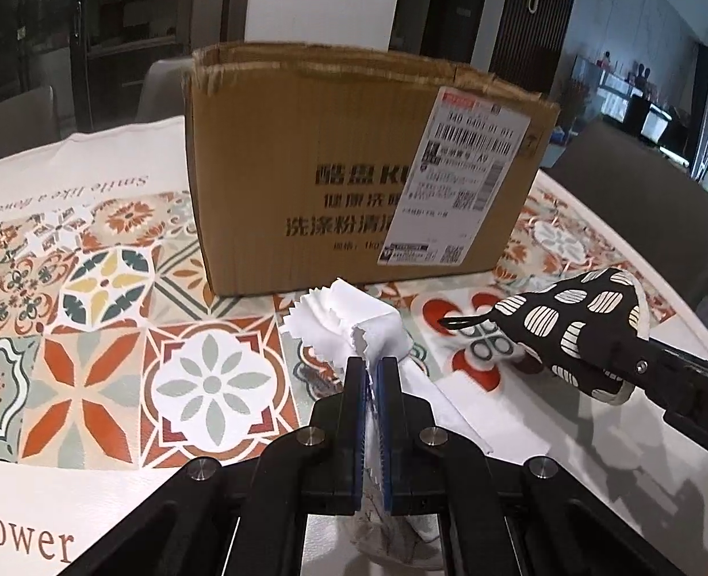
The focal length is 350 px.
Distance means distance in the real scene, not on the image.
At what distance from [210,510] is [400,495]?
4.0 cm

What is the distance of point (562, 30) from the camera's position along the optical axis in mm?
1857

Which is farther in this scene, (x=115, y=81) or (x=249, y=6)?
(x=115, y=81)

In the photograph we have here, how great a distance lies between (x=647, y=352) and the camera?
10.2 cm

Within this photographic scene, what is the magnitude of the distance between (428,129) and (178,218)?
0.783 feet

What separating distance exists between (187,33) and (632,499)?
1824 millimetres

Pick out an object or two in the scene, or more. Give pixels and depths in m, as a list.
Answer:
- tiled-pattern mat (87, 324): 0.196 m
- open brown cardboard box (352, 174): 0.190 m
- white cloth (349, 318): 0.143 m

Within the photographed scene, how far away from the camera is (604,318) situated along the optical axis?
0.441ft

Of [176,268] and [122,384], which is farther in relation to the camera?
[176,268]

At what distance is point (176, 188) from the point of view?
34.0 centimetres

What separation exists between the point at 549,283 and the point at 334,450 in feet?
0.94

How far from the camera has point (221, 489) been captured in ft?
0.22

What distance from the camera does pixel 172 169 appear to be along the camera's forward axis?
0.37 metres

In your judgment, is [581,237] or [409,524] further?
[581,237]

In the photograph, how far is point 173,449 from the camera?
0.15 m

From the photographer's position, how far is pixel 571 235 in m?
0.37

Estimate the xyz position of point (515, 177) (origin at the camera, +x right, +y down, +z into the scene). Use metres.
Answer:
(0.113, -0.077, 0.221)

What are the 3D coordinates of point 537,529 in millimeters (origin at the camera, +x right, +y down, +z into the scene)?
(36, 48, 51)
